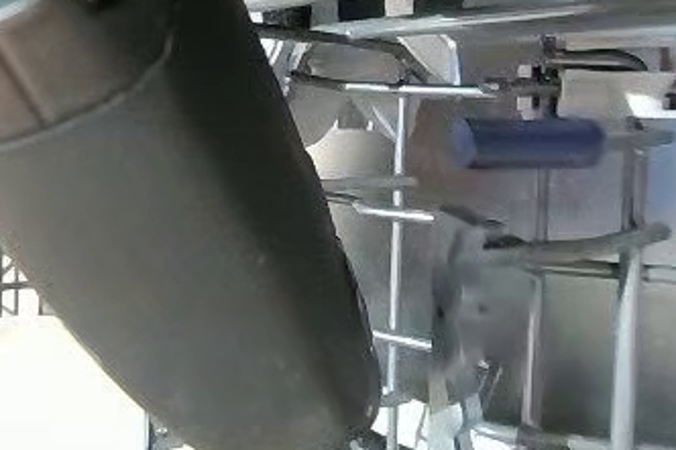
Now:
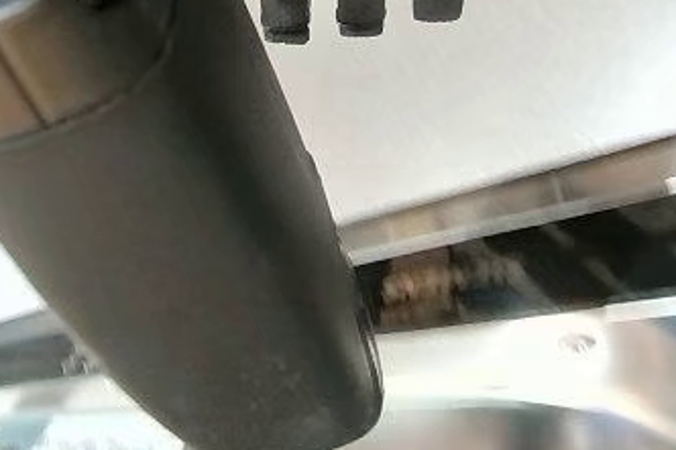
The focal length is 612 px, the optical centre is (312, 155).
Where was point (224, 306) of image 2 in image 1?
on the gripper
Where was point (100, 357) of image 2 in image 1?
on the gripper
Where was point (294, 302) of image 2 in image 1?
on the gripper
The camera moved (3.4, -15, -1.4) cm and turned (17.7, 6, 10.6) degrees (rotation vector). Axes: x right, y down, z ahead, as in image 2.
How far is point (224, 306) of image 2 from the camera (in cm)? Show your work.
Match in image 1: it moves with the camera, so can't triangulate
Depth by eye: about 7.5 cm
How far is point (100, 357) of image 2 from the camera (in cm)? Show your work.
Match in image 1: it moves with the camera, so can't triangulate
Depth by eye: about 8.1 cm
